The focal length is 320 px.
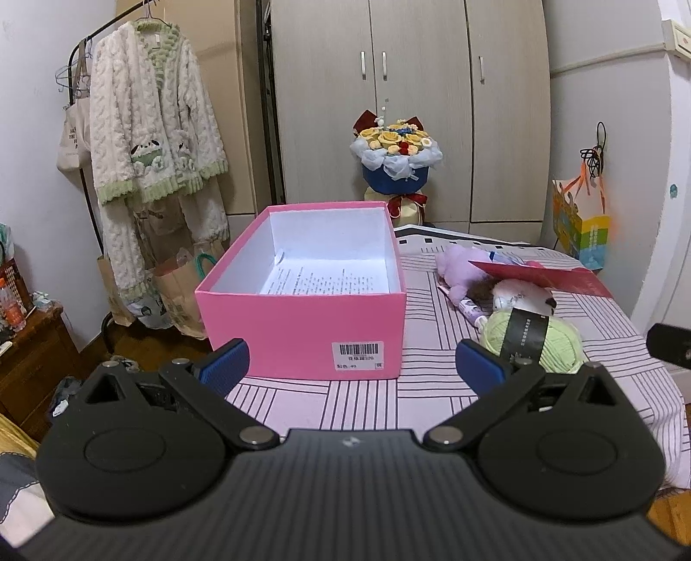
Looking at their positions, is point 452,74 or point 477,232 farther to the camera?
point 477,232

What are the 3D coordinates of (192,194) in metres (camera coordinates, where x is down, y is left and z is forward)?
(-0.290, 0.629, 1.169)

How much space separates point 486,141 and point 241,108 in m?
0.961

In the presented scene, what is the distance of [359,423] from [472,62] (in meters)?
1.180

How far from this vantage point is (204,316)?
0.302 m

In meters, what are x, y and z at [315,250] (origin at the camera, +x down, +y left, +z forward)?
(-0.029, 0.059, 0.570)

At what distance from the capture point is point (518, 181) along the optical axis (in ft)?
3.651

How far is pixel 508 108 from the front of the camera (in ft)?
3.255

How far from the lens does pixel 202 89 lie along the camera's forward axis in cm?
99.2

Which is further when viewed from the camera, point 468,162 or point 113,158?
point 468,162

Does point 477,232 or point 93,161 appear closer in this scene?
point 93,161

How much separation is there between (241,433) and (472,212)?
125.6cm

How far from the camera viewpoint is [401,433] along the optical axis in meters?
0.061

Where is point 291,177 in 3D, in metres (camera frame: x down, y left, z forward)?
(-0.332, 0.213, 1.153)

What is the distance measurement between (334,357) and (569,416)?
0.883 ft

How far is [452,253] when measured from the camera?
48.0 centimetres

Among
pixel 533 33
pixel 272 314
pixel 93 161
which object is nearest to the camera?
pixel 272 314

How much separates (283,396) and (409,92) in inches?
41.40

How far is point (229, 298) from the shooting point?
28.8 centimetres

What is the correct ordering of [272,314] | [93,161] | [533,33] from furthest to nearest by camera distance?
1. [533,33]
2. [93,161]
3. [272,314]

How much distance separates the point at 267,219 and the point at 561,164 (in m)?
1.130

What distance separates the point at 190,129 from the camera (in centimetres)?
103.0

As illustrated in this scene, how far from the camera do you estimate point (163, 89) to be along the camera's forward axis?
33.55 inches
